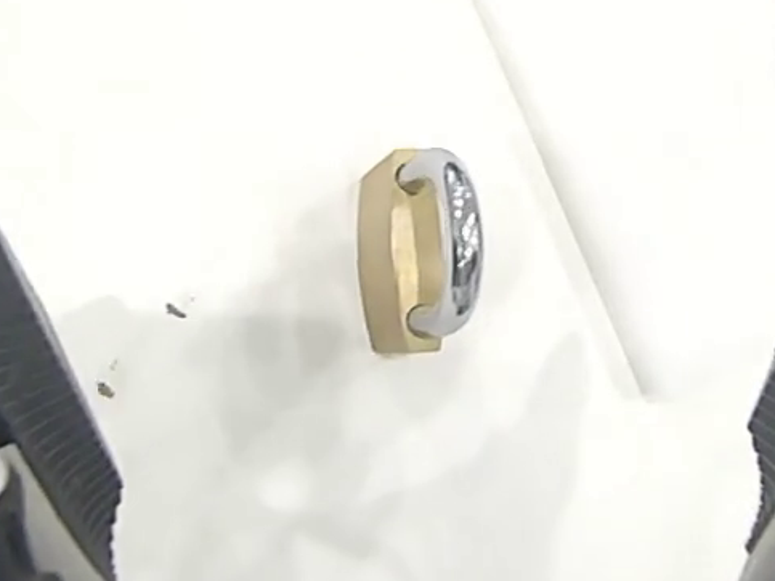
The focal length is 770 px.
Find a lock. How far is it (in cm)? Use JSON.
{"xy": [414, 252], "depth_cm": 17.3}
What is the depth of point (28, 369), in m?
0.097
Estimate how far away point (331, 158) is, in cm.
19.7
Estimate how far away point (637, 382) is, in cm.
21.8
